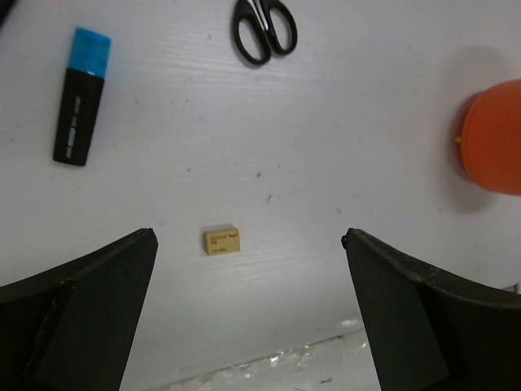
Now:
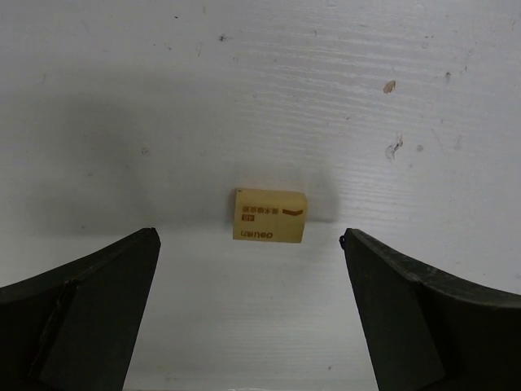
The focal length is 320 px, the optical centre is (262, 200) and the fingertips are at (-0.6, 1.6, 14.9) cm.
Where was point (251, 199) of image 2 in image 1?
[213, 233]
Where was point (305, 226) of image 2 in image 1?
[240, 242]
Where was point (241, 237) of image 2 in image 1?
[212, 253]
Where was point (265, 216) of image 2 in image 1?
[221, 240]
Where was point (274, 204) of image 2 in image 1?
[224, 233]
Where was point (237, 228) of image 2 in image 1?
[209, 249]
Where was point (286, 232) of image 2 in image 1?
[232, 246]
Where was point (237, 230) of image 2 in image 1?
[209, 250]
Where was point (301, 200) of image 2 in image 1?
[235, 229]
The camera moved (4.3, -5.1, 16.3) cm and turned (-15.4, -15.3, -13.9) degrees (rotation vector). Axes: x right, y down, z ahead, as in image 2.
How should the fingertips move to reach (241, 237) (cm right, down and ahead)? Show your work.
In image 1: (212, 253)
Lens distortion: small
Corrected for the turn = (212, 253) rotated by (15.4, 15.3, 13.9) degrees = (297, 164)
Parallax in y = 164 − 237 = -73 px
Pixels from centre = 164 − 200 = -36 px
Depth = (focal length × move down − pixels from centre × move ahead) / parallax = (320 × (-5.1) − (-36) × 16.3) / (-73) = (-1632 − (-586.8)) / (-73) = -1045.2 / (-73) = 14.3 cm
Right of the camera = (x − centre x) × depth / focal length = (241 − 262) × 14.3 / 320 = -0.9 cm
Down from the camera = (y − centre y) × depth / focal length = (237 − 200) × 14.3 / 320 = 1.7 cm
Offset = (right, down, depth) − fingertips = (-0.9, 1.7, 14.3) − (-0.6, 1.6, 14.9) = (-0.3, 0.1, -0.6) cm
Between the fingers? yes
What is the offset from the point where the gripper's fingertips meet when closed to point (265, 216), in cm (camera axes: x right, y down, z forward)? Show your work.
In image 1: (221, 240)
Lens distortion: small
Corrected for the turn = (221, 240) rotated by (15.4, 15.3, 13.9) degrees = (309, 153)
Parallax in y = 153 − 216 = -63 px
Pixels from centre = 153 − 200 = -47 px
Depth = (focal length × move down − pixels from centre × move ahead) / parallax = (320 × (-5.1) − (-47) × 16.3) / (-63) = (-1632 − (-766.1)) / (-63) = -865.9 / (-63) = 13.7 cm
Right of the camera = (x − centre x) × depth / focal length = (265 − 262) × 13.7 / 320 = 0.1 cm
Down from the camera = (y − centre y) × depth / focal length = (216 − 200) × 13.7 / 320 = 0.7 cm
Offset = (right, down, depth) − fingertips = (0.1, 0.7, 13.7) − (-0.6, 1.6, 14.9) = (0.7, -0.9, -1.2) cm
Between the fingers? maybe
